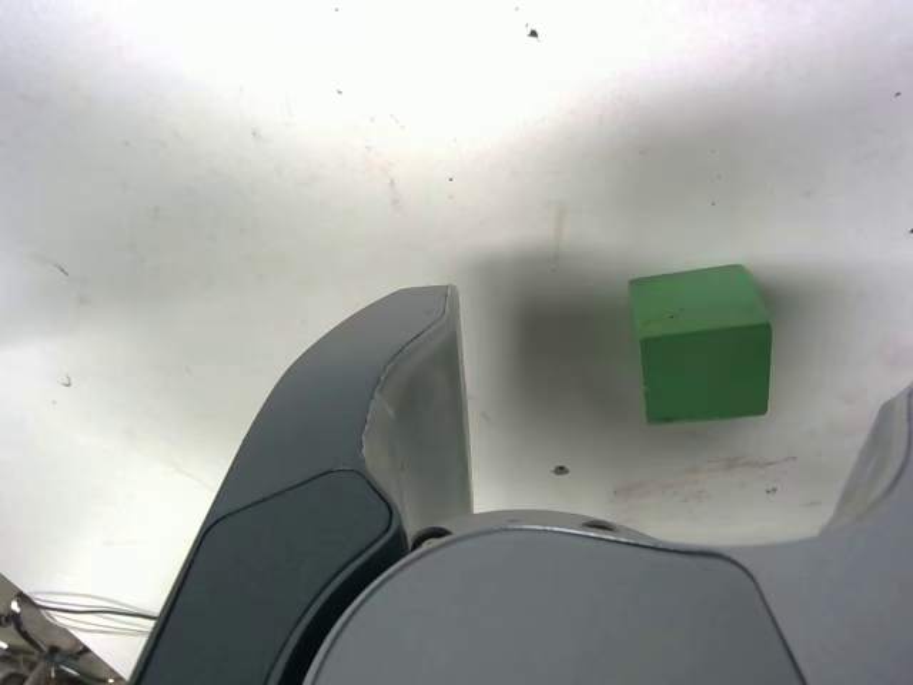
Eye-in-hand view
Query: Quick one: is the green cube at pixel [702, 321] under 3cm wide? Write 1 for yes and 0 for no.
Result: 0
